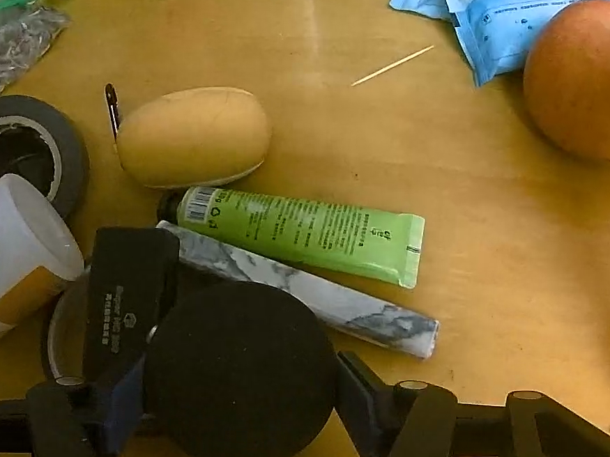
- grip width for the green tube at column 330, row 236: 2.6 cm
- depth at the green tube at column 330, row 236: 20.3 cm
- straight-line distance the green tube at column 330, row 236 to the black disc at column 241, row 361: 9.0 cm
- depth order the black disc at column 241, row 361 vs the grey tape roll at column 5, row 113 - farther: The grey tape roll
